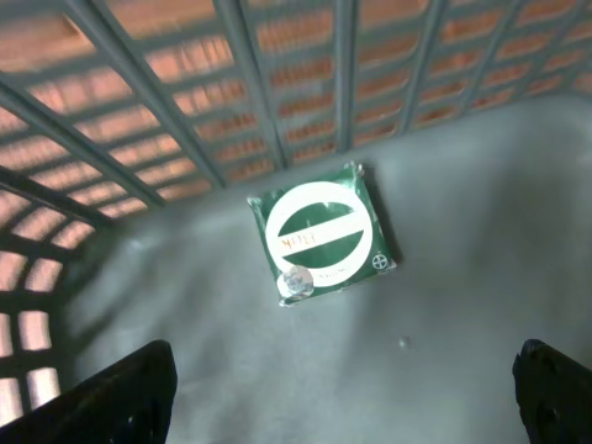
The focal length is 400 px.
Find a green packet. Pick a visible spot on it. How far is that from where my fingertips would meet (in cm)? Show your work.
Where the fingertips would meet: at (337, 364), depth ≈ 9.5 cm
Green packet: at (323, 242), depth ≈ 21.1 cm
Forward = object depth - fingertip depth = 21.1 - 9.5 = 11.6 cm
Right of the fingertips ≈ -0.8 cm
Down from the fingertips ≈ -2.3 cm
Total distance = √(forward² + right² + down²) = √(11.6² + (-0.8)² + (-2.3)²) = 11.9 cm
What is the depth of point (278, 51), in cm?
13.9
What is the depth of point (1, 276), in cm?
17.8
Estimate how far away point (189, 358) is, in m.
0.221
